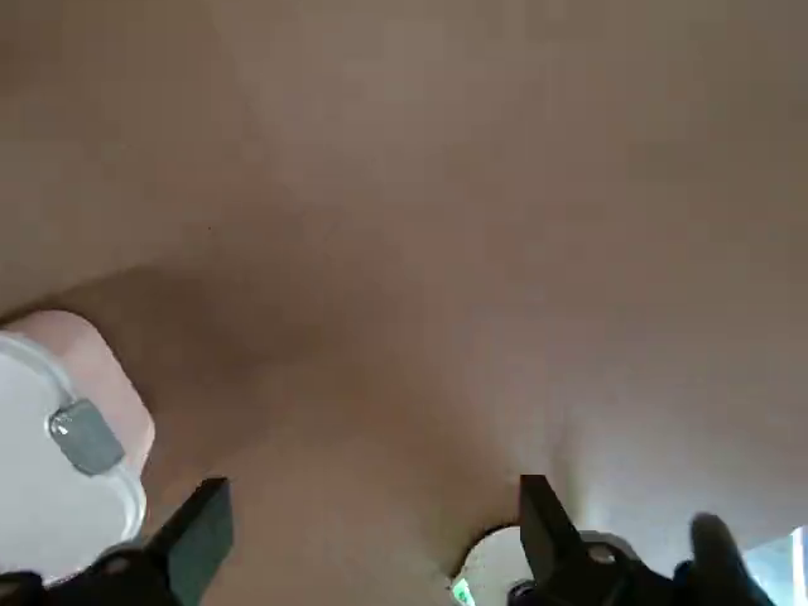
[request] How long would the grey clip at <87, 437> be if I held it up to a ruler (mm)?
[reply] about 70 mm
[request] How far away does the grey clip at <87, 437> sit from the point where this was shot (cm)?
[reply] about 42.3 cm
